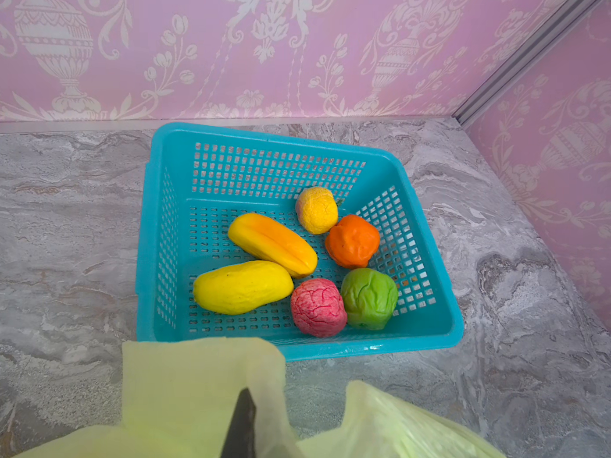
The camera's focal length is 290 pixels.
1. What's the depth of point x=38, y=436 in this frame? Answer in centimetres. Roughly is fine. Reply in plain English.
Somewhere near 24 cm.
2. Given point x=555, y=141 and point x=119, y=193, return the one closer to the camera. Reply in plain English.
Point x=119, y=193, it seems.
3. Tell me the distance between the camera and point x=223, y=15. Answer in centimetres. Roughly is fine. Reply in plain English.
I'd estimate 39 cm.
4. Give me the depth of point x=248, y=316. Answer in centimetres. Roughly is fine. Reply in plain English.
Estimated at 38 cm.
5. What's the distance from my viewpoint to point x=198, y=20? Answer in centimetres. Roughly is fine. Reply in plain English.
The depth is 39 cm.
6. Not the pixel distance, the real one: how far is point x=38, y=436 from point x=555, y=141? Answer in centimetres. Roughly is fine. Reply in plain English.
That's roughly 98 cm.
7. Looking at this photo, what's the depth of point x=286, y=293? Answer in centimetres. Roughly is fine. Reply in plain English.
I'd estimate 37 cm.
